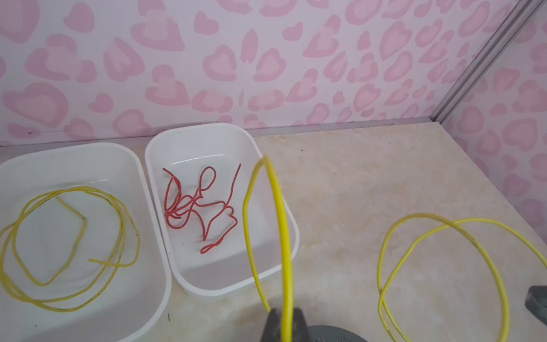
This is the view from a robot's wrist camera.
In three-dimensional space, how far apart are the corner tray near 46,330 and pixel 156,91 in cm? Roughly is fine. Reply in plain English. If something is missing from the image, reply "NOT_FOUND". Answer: A straight line from the corner tray near 46,330 to pixel 156,91 would be 33 centimetres long.
